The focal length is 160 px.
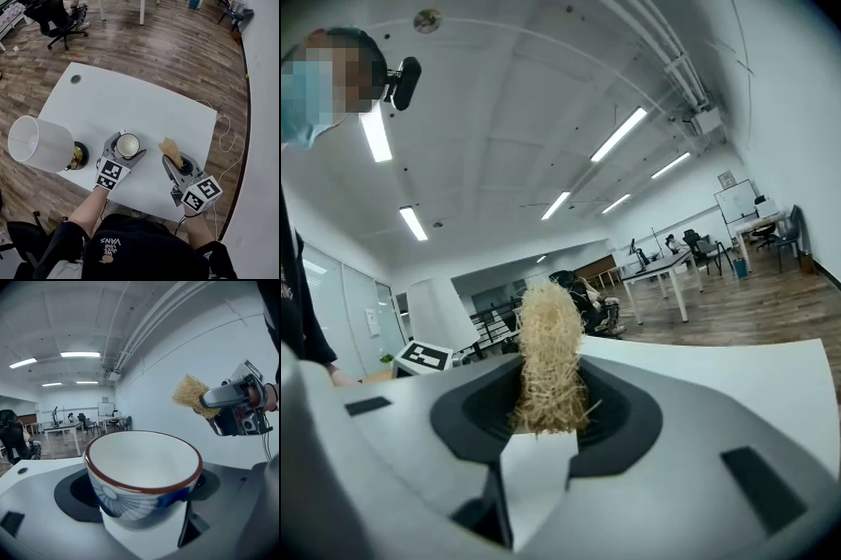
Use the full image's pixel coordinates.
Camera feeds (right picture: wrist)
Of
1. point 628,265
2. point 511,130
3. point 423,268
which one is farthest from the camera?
point 628,265

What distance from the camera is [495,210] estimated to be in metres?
4.281

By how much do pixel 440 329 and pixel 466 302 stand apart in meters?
5.182

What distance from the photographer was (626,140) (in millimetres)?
2943

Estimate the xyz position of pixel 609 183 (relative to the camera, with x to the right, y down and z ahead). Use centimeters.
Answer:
(161.1, -309.4, 481.8)

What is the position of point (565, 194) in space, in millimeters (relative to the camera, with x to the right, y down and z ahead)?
(123, -1891, 3383)

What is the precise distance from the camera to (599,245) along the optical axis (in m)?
6.520

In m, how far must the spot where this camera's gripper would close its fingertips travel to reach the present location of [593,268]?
6.112

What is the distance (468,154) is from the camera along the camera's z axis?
229.6cm

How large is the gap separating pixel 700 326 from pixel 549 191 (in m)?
4.590

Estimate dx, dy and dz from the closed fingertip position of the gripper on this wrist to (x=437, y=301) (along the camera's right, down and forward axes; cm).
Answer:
(-25.0, -0.2, 19.0)

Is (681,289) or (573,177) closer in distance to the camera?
(681,289)

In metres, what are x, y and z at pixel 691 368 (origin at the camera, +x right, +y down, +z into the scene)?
(0.283, 0.190, 0.283)

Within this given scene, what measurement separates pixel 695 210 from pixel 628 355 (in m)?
5.925

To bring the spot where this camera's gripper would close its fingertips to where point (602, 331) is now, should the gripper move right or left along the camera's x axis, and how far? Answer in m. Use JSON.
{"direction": "right", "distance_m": 0.595}

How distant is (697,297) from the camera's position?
227.5cm

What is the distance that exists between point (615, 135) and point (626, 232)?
4620mm

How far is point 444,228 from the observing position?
3870 millimetres

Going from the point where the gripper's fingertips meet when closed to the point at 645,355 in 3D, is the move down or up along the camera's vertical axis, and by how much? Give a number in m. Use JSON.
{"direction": "down", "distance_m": 0.159}

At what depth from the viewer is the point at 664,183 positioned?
457.6 cm

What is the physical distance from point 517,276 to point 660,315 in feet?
14.228

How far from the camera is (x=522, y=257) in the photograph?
16.187 ft

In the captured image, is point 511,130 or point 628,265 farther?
point 628,265

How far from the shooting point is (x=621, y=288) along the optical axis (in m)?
5.587

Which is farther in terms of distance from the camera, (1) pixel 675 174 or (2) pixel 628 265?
(2) pixel 628 265

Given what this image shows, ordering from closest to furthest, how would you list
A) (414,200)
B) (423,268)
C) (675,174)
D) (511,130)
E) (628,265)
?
(511,130), (414,200), (423,268), (675,174), (628,265)

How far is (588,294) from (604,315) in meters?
0.404
